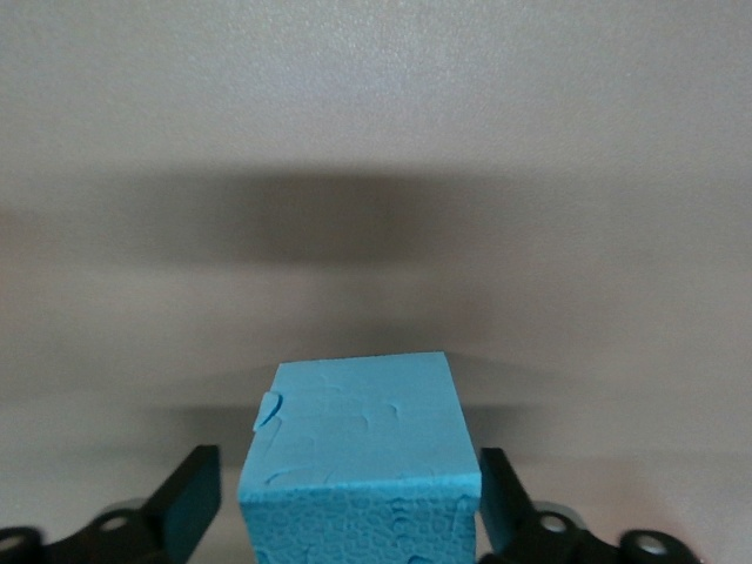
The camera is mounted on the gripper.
Prompt: The sky-blue block is how far from the camera, in inches? Round it. Tell me briefly.
Response: Approximately 4 inches.

